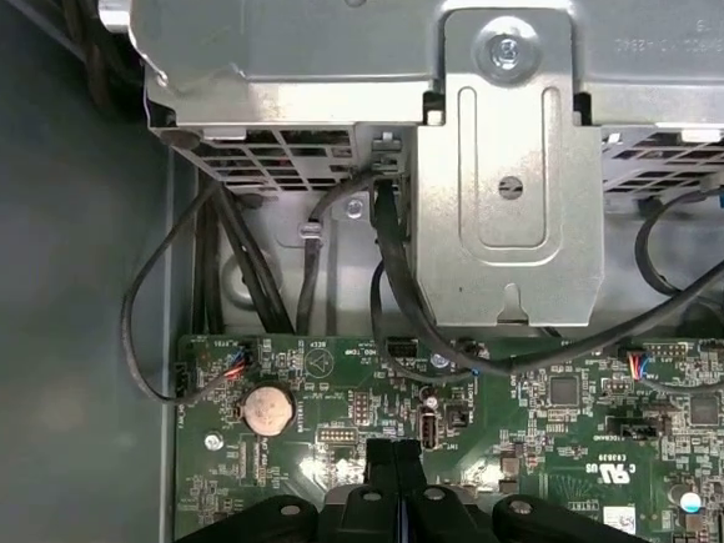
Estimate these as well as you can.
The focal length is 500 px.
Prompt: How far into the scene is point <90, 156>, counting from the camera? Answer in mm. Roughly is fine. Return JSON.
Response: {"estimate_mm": 149}

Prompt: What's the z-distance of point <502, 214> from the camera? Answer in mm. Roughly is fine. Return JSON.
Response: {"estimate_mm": 127}

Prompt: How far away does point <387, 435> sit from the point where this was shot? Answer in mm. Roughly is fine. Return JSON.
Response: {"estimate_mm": 205}

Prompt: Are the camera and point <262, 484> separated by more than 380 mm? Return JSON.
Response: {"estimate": false}

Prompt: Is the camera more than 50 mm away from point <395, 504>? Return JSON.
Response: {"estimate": true}

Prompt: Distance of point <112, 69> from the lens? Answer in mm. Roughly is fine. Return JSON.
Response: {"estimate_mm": 136}

